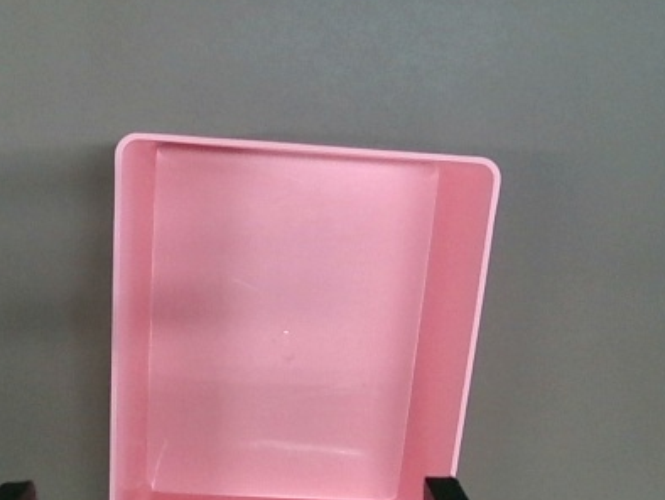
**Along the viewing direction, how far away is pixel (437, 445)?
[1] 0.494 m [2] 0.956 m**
1

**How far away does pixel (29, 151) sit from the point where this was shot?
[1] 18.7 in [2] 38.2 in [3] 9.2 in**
1

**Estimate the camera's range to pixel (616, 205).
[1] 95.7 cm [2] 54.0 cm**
2

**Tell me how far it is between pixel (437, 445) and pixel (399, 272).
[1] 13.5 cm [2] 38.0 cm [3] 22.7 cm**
1

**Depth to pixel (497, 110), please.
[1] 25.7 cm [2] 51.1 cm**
2

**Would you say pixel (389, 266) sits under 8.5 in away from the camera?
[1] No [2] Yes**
1

